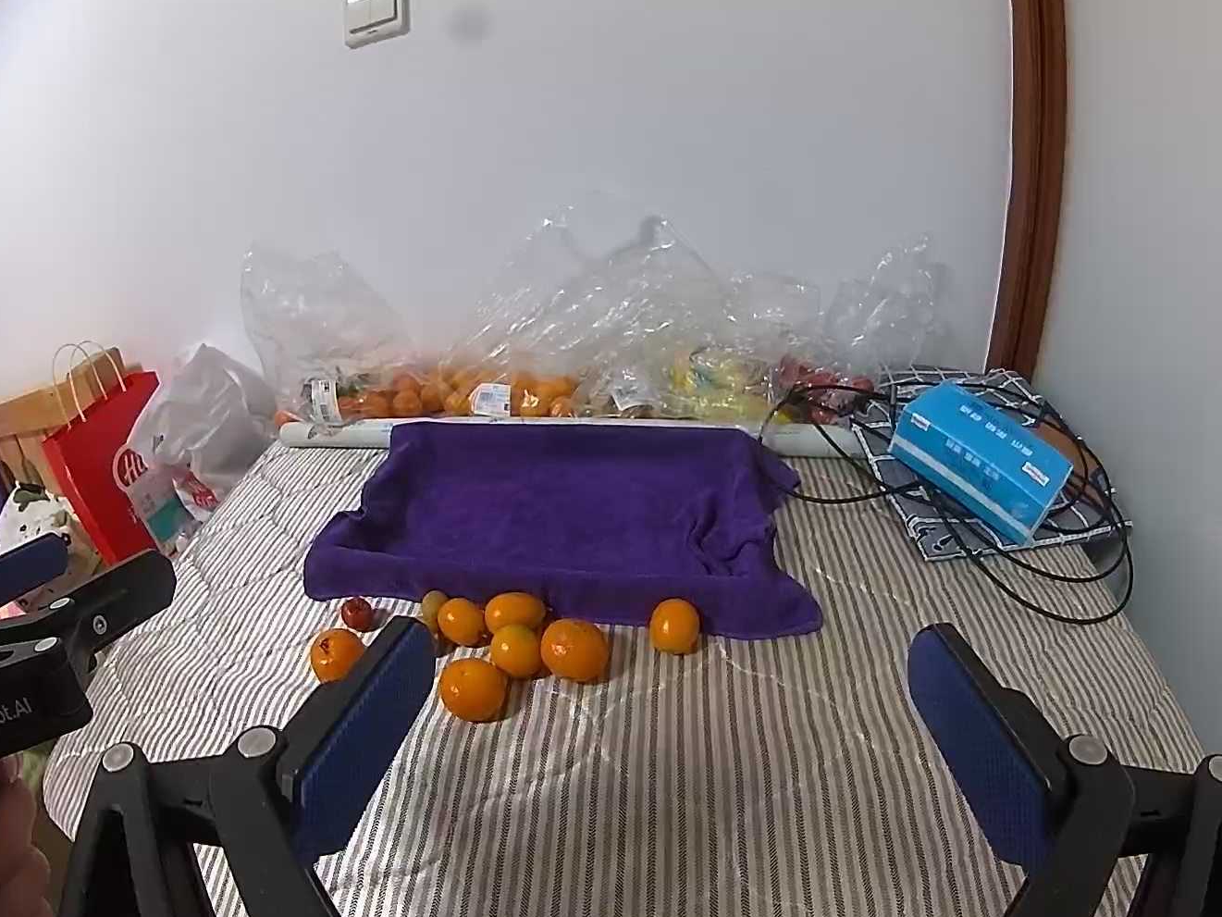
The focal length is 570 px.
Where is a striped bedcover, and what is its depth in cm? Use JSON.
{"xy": [734, 836], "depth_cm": 25.4}
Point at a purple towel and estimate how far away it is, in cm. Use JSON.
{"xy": [615, 519], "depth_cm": 47.9}
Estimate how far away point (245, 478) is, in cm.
55.3
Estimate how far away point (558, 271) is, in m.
0.599
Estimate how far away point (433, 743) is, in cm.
29.8
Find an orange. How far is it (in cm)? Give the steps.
Position in the image: (574, 649)
Edges: (540, 642), (607, 656)
Span in the image = √((607 − 540)² + (656 − 642)²) = 68 px
Physical span ≈ 4.2 cm
Distance from the camera = focal length × physical span / span in the image = 570 × 4.2 / 68 = 35.2 cm
